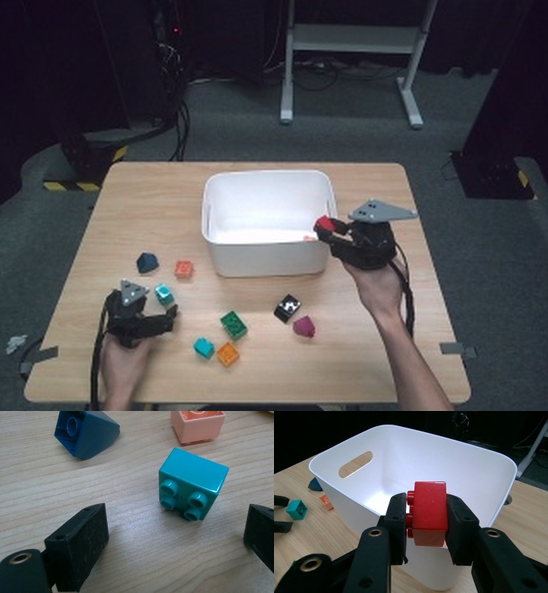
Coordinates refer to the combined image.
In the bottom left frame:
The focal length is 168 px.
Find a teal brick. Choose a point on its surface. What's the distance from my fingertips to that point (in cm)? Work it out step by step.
Where the fingertips would meet: at (174, 514), depth ~ 11.4 cm
Teal brick: at (192, 488), depth ~ 8.3 cm
Forward = object depth - fingertip depth = 8.3 - 11.4 = -3.1 cm
Right of the fingertips ~ 0.7 cm
Down from the fingertips ~ -1.5 cm
Straight-line distance = sqrt(forward**2 + right**2 + down**2) = sqrt((-3.1)**2 + 0.7**2 + (-1.5)**2) = 3.5 cm
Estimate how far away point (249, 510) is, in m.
0.09
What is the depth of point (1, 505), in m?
0.11
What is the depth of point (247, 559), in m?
0.10
